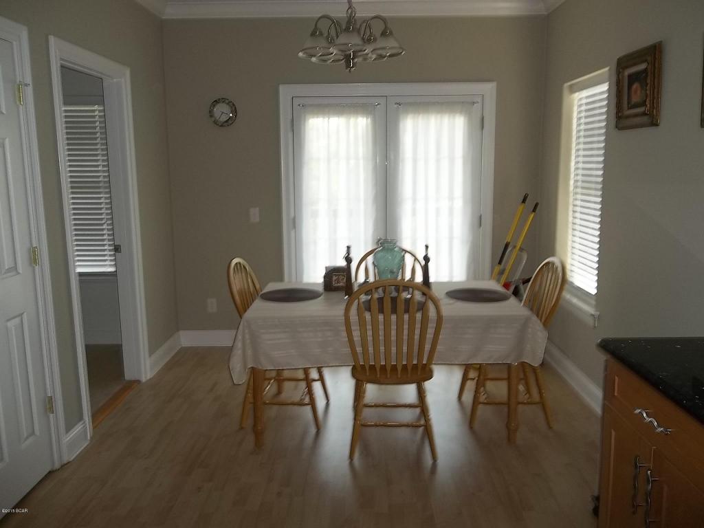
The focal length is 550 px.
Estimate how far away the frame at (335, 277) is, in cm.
335.7
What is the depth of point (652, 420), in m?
1.474
